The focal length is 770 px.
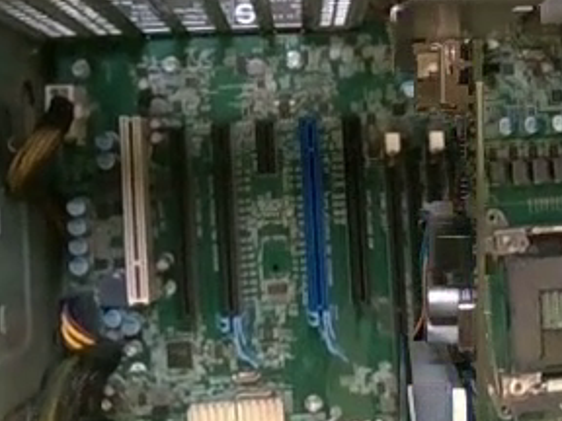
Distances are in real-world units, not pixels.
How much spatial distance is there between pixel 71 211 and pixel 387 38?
6.70 inches

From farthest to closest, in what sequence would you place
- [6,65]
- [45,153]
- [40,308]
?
[40,308] > [6,65] > [45,153]

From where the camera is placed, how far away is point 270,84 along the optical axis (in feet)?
1.223

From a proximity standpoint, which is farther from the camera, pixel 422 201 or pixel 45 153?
pixel 422 201

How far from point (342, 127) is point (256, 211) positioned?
57 mm

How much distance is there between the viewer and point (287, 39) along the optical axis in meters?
0.372

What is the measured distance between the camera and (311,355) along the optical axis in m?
0.372

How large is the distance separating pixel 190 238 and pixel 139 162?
42 mm

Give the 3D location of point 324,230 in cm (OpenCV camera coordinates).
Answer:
(2.2, 1.0, 37.2)

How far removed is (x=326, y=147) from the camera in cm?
37.1

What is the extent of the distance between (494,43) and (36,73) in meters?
0.216

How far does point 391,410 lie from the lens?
37.2 centimetres

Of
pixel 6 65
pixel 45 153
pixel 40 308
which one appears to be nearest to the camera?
pixel 45 153

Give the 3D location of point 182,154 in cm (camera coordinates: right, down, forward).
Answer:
(-4.5, -2.7, 36.9)

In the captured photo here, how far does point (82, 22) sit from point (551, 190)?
0.757ft

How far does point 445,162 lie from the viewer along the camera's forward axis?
367mm

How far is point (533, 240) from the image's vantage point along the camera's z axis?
14.46 inches

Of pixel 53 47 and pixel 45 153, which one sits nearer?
pixel 45 153

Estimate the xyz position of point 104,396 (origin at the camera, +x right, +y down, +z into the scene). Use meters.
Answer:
(-0.080, 0.085, 0.371)

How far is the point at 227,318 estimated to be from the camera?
363 millimetres

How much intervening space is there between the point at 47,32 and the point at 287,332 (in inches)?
6.88

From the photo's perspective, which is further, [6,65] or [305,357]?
[305,357]

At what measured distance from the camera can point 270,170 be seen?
0.364 meters
